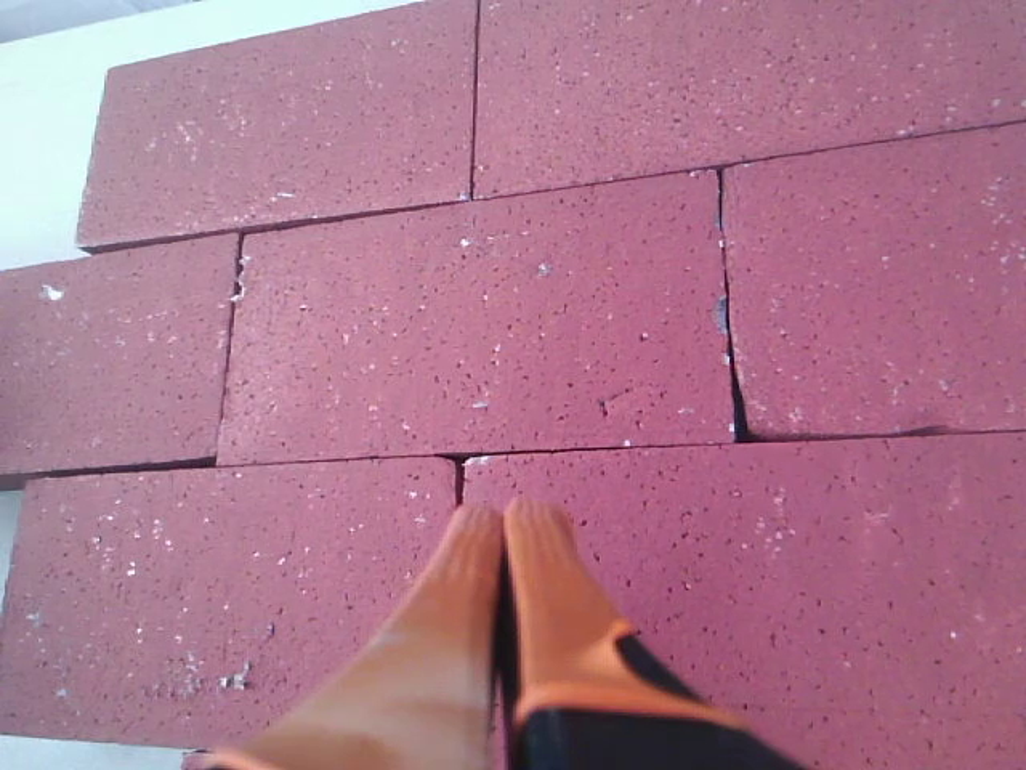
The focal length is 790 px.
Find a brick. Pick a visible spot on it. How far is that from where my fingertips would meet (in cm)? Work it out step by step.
Where the fingertips would meet: at (507, 561), depth: about 12.0 cm
Brick: at (877, 257), depth: about 30.6 cm
Forward = object depth - fingertip depth = 30.6 - 12.0 = 18.6 cm
Right of the fingertips: about 14.2 cm
Down from the fingertips: about -6.8 cm
Straight-line distance = sqrt(forward^2 + right^2 + down^2) = sqrt(18.6^2 + 14.2^2 + (-6.8)^2) = 24.4 cm
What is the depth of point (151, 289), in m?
0.419
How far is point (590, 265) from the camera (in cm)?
34.3
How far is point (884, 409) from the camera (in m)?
0.291
